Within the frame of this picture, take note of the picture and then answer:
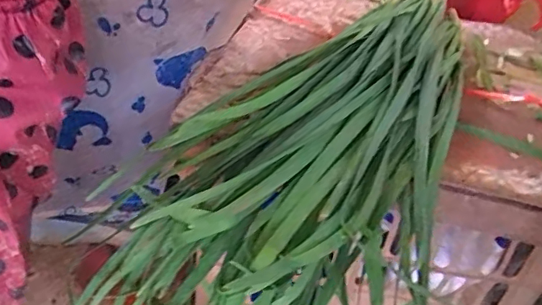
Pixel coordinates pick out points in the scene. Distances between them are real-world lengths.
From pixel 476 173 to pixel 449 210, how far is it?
3.1 centimetres

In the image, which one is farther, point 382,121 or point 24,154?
point 382,121

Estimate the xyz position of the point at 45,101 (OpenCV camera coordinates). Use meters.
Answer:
(-0.122, -0.027, 0.286)

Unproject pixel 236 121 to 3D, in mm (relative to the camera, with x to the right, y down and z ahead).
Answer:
(-26, -23, 389)

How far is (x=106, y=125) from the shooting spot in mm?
427

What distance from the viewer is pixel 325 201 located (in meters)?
0.301

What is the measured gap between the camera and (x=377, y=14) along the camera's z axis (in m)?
0.480

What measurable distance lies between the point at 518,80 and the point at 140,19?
1.110 ft

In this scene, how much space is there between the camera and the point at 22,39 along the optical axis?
25.3 centimetres

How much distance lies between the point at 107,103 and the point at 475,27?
391mm

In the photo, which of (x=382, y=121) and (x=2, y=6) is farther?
(x=382, y=121)

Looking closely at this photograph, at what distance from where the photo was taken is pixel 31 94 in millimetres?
280

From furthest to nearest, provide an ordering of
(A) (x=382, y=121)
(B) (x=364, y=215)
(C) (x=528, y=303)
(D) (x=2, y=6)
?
1. (C) (x=528, y=303)
2. (A) (x=382, y=121)
3. (B) (x=364, y=215)
4. (D) (x=2, y=6)

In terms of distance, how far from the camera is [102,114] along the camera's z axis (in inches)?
16.43

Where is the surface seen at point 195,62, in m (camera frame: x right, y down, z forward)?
(-0.061, -0.072, 0.435)

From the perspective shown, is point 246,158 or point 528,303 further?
point 528,303

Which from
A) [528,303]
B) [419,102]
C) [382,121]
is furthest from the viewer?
[528,303]

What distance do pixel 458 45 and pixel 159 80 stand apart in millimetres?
255

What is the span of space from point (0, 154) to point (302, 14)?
0.370 m

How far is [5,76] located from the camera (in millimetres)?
247

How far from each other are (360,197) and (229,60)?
21.0cm

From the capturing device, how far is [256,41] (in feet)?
1.654

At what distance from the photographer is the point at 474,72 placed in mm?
492
